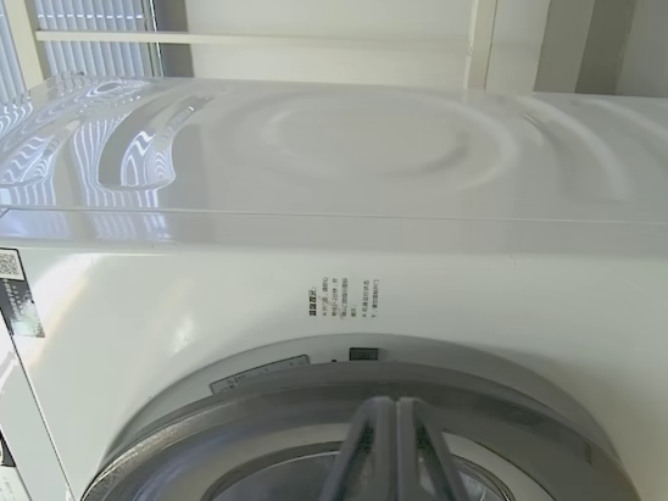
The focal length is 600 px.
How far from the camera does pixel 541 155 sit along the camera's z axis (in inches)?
18.93

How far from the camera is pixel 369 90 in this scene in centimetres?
63.7

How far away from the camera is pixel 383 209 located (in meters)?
0.395

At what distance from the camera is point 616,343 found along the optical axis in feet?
1.219

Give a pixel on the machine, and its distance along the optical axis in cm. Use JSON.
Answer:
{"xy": [573, 282], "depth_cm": 35.2}

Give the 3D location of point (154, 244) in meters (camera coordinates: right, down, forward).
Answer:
(-0.105, -0.003, 0.360)

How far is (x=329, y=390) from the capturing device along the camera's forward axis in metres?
0.344

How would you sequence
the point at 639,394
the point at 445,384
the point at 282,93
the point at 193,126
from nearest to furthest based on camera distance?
the point at 445,384 → the point at 639,394 → the point at 193,126 → the point at 282,93

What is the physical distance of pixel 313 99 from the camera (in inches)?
23.30

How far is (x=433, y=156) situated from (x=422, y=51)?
0.610 metres

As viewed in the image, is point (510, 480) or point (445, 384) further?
point (510, 480)

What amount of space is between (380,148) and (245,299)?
187 millimetres

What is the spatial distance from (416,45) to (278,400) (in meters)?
0.799

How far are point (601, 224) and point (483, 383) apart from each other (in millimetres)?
133

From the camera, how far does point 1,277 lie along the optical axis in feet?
1.209

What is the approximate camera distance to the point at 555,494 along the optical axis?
15.32 inches

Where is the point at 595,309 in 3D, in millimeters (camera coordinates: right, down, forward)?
(163, 36, 360)

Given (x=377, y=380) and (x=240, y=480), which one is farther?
(x=240, y=480)
